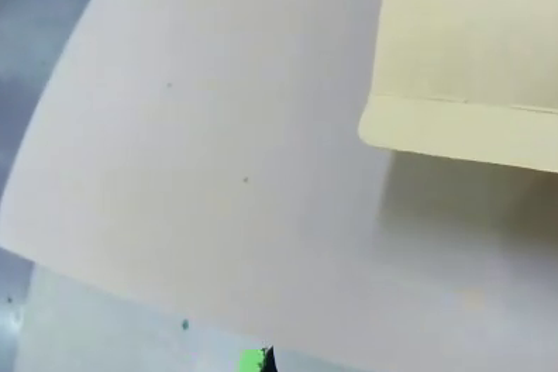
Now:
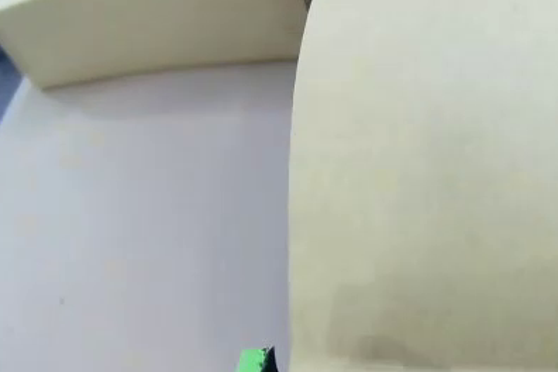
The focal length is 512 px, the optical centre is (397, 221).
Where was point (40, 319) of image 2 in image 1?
[148, 106]
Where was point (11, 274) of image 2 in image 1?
[123, 73]
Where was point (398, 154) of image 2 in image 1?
out of view
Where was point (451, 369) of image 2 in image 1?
[510, 106]
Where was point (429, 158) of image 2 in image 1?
out of view
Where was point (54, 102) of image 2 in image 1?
out of view
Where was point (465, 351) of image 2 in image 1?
[523, 92]
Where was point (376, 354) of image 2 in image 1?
[450, 91]
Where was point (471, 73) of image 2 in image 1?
out of view
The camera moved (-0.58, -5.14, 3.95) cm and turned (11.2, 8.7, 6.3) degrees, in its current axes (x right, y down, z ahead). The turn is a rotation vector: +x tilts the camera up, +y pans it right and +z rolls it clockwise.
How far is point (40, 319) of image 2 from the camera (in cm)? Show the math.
Match in image 1: (148, 106)
Lens distortion: too large to triangulate
Estimated depth ~ 23.4 cm
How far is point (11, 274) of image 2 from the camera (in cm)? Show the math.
Match in image 1: (123, 73)
Lens distortion: too large to triangulate
Estimated depth ~ 24.9 cm
